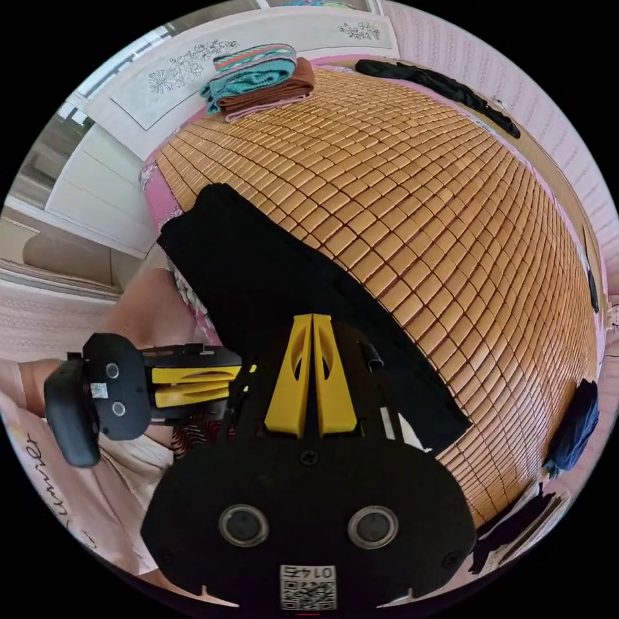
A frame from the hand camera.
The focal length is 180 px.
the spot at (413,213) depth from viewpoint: 203 mm.
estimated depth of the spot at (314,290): 202 mm.
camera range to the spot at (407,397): 182 mm.
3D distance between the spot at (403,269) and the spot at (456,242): 105 mm.
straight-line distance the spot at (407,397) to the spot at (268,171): 384 mm.
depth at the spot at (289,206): 226 mm.
